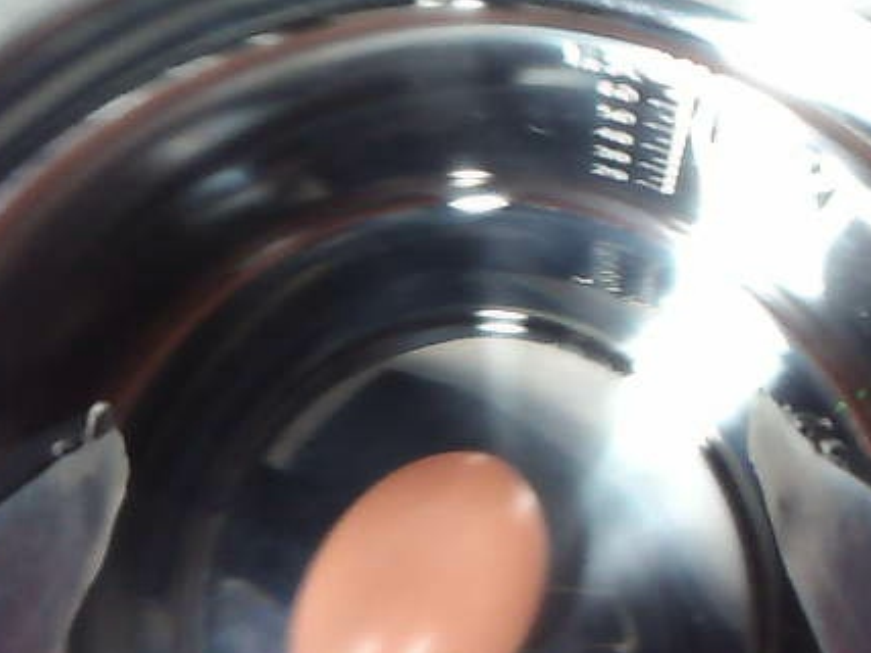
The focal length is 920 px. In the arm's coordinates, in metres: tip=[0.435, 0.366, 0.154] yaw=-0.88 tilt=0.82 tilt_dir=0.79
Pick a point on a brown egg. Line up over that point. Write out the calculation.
Brown egg: pixel (427, 574)
Where the gripper would land: (469, 493)
Offset right in the image ~ -0.008 m
Offset up in the image ~ -0.014 m
Image right, in the arm's axes = (cos(yaw), sin(yaw)) = (cos(-0.88), sin(-0.88)) = (0.637, -0.771)
Image up, in the arm's axes = (-sin(yaw), cos(yaw)) = (0.771, 0.637)
Move = offset right * image right + offset up * image up = -0.008 * (0.637, -0.771) + (-0.014) * (0.771, 0.637) = (-0.016, -0.003) m
New position = tip + move = (0.435, 0.366) + (-0.016, -0.003) = (0.419, 0.363) m
Distance to move = sqrt((-0.016)**2 + (-0.003)**2) = 0.016 m
Lined up before the move (within 0.02 m)? 0.016 < 0.02, so yes
